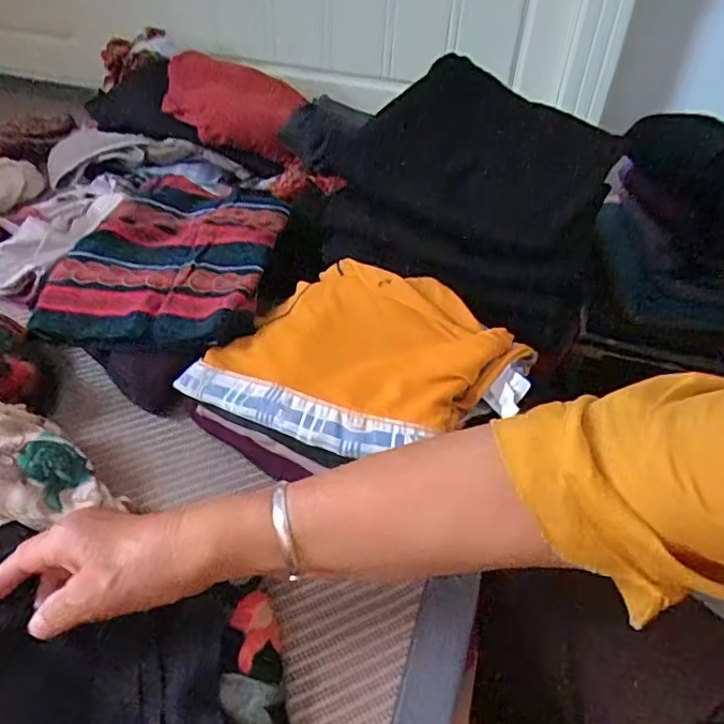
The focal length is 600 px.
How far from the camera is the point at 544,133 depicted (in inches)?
25.84

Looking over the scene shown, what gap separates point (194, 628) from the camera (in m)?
0.393

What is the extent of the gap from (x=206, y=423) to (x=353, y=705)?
0.900ft

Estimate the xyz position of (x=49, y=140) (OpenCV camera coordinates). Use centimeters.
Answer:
(-50.1, -35.5, 96.0)

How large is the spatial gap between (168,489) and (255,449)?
8.0cm

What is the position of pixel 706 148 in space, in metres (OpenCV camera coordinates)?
(0.423, -0.263, 0.733)

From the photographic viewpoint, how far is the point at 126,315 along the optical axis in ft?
1.873

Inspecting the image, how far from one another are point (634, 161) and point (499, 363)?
0.378 meters

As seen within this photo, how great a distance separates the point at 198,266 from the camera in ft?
2.036

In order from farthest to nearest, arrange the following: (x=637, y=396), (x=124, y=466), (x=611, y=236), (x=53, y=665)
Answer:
1. (x=611, y=236)
2. (x=124, y=466)
3. (x=53, y=665)
4. (x=637, y=396)

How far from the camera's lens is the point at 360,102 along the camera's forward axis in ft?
3.535

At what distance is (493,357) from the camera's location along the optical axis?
0.498m

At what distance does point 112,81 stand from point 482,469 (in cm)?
96.9

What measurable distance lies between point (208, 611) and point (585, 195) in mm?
616

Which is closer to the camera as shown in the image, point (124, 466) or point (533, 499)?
point (533, 499)

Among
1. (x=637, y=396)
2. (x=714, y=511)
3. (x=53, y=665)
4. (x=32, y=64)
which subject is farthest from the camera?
(x=32, y=64)

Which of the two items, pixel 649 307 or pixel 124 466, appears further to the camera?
pixel 649 307

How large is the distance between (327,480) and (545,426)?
12.3cm

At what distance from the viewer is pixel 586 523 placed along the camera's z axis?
29.2cm

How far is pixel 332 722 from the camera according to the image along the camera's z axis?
15.05 inches

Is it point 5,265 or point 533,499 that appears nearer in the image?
point 533,499

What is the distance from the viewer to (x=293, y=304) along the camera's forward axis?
0.593 metres

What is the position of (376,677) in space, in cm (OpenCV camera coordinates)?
(1.0, 21.3, 40.3)
